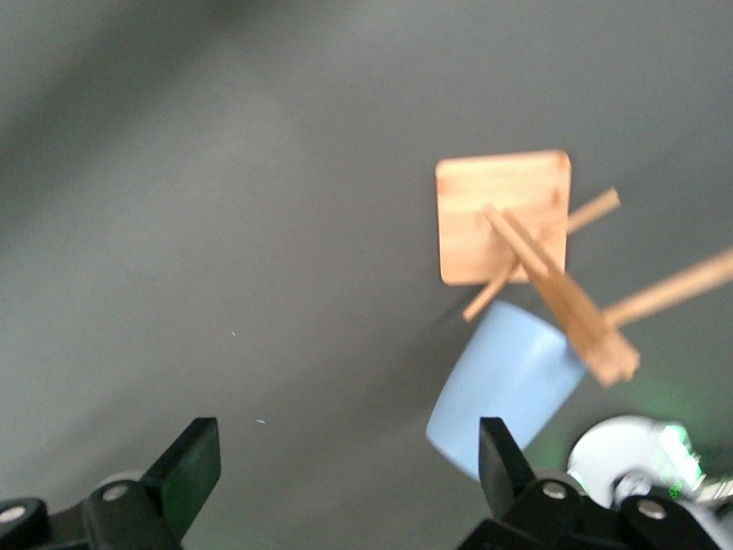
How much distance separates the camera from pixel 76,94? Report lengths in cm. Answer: 56.9 cm
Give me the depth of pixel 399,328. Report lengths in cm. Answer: 64.0 cm
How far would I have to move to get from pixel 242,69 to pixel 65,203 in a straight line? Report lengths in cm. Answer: 32.2 cm
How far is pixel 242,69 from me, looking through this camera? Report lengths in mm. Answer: 541 mm
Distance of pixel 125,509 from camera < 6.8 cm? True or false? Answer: false
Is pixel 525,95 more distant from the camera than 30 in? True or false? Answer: false
